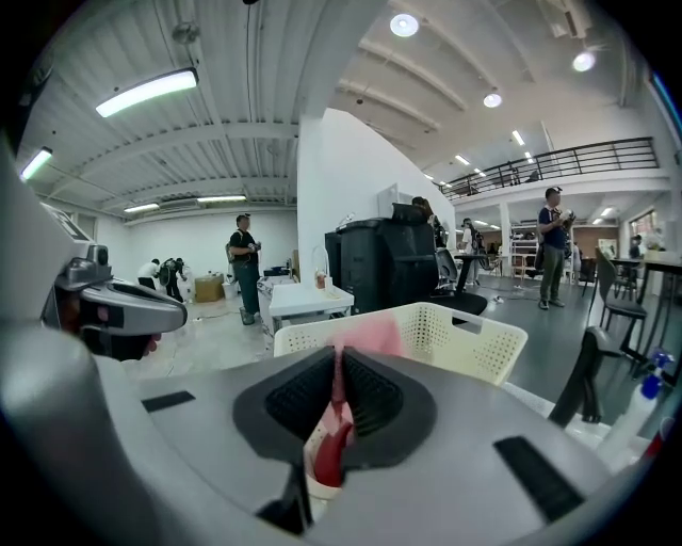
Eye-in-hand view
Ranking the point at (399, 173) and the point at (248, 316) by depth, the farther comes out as the point at (399, 173).
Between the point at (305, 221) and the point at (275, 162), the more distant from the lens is the point at (275, 162).
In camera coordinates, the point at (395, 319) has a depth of 1.2 feet.
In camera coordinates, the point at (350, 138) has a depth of 8.0 feet.
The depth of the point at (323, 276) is 4.1 feet.
